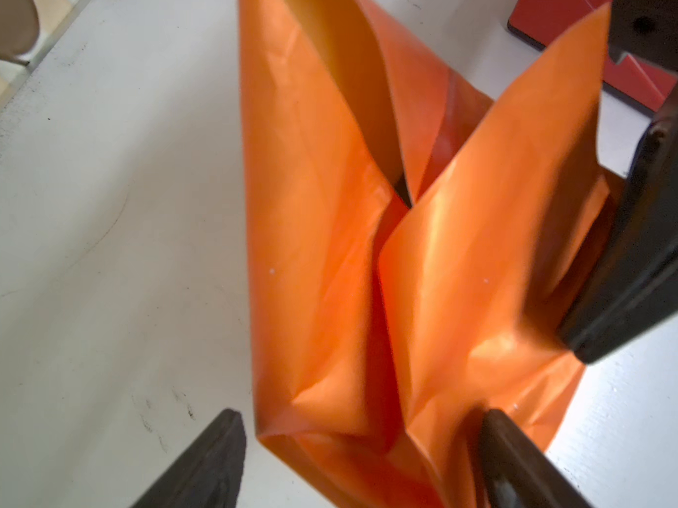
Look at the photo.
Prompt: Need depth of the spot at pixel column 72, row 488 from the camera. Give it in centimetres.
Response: 23.7

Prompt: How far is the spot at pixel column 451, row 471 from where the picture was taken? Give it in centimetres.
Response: 8.1

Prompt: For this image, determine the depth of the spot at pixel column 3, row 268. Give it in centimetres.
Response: 27.4

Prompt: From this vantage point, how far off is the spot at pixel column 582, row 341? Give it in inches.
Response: 3.1

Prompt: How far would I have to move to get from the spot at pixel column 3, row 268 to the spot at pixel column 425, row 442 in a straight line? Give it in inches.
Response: 13.4

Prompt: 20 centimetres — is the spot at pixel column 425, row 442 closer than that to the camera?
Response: Yep

